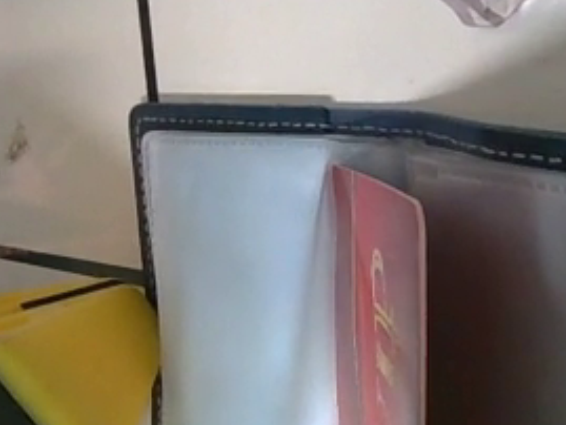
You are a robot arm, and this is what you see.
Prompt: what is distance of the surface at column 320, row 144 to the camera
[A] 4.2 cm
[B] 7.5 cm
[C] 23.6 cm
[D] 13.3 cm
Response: D

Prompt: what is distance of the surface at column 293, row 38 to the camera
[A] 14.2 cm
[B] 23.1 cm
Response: A

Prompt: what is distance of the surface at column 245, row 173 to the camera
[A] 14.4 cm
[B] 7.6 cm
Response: A

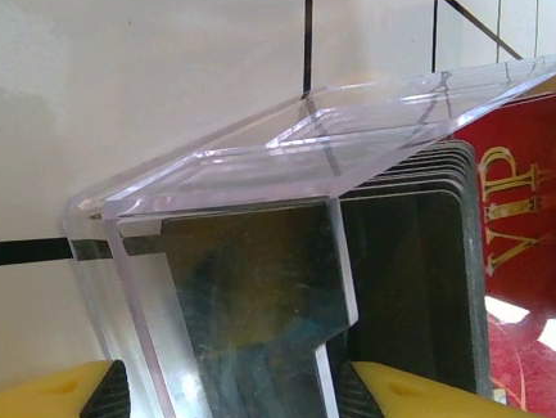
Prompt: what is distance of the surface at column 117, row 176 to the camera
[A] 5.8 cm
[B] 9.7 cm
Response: B

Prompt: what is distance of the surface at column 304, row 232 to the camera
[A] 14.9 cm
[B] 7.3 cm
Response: B

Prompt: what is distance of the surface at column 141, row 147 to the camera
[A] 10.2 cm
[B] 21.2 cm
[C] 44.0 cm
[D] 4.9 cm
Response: A

